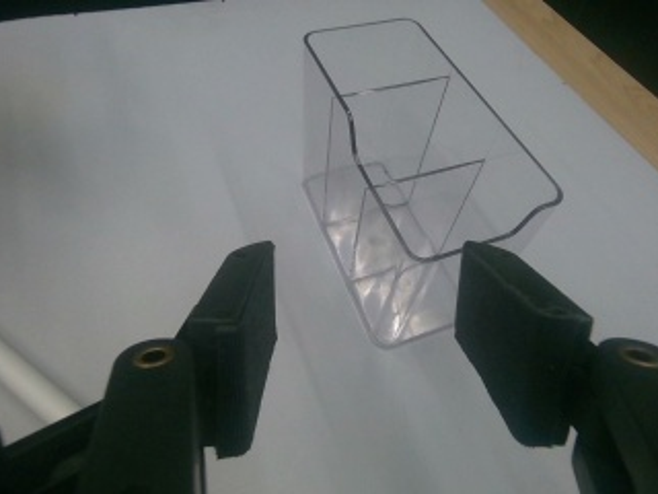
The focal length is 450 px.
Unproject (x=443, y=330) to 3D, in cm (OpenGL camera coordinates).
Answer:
(6.2, -4.5, -24.5)

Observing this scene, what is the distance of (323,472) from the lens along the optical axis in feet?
0.66

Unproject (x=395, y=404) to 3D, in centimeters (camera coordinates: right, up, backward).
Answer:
(3.3, -7.7, -22.0)

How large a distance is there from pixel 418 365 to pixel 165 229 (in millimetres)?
164

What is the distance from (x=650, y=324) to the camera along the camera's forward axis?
0.851 feet

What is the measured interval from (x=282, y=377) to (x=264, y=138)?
17.1cm

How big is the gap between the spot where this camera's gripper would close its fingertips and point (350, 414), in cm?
12.7

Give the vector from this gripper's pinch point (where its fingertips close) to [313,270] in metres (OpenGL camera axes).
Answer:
(-0.015, -0.007, -0.146)

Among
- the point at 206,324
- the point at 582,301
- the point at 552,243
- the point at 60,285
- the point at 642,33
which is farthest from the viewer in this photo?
the point at 642,33

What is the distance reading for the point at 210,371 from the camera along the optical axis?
6.8 centimetres

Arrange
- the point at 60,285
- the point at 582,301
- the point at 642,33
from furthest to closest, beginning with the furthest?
the point at 642,33 → the point at 582,301 → the point at 60,285

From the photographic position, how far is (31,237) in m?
0.25

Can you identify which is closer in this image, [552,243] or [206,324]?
[206,324]

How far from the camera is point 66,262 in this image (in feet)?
0.81

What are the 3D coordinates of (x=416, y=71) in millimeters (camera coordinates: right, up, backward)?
(45, 90, -230)

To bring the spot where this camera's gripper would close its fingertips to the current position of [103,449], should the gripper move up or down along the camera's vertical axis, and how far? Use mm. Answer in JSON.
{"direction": "down", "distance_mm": 17}

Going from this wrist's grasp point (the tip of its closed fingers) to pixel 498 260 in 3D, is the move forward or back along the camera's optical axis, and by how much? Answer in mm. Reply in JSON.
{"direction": "back", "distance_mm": 27}

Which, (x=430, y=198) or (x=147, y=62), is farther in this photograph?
(x=147, y=62)

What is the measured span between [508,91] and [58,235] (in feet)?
1.15

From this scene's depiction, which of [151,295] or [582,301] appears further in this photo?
[582,301]

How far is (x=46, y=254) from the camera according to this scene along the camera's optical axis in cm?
24.9

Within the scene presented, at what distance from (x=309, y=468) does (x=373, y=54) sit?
203mm

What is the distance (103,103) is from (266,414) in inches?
9.96

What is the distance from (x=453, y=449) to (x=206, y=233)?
17.6 cm

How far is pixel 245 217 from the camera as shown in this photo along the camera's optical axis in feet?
0.90

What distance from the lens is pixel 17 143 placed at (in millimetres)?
293

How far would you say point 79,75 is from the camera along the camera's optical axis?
0.34 metres
